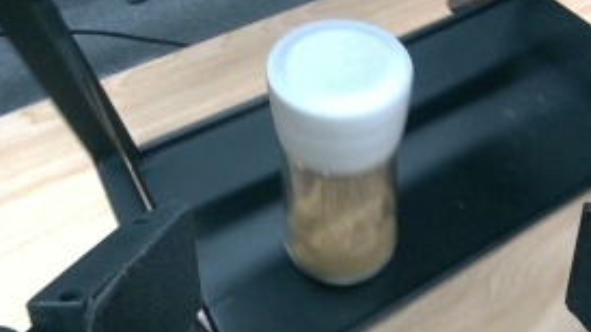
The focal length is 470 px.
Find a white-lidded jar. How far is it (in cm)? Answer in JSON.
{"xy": [339, 63], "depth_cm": 20.7}
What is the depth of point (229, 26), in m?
1.824
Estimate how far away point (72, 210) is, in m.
0.334
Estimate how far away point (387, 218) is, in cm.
27.3
